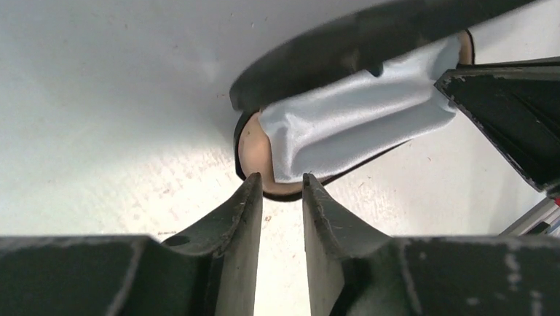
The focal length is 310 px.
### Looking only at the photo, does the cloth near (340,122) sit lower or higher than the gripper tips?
higher

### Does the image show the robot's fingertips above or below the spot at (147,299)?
above

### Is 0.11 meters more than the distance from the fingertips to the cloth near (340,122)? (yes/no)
yes

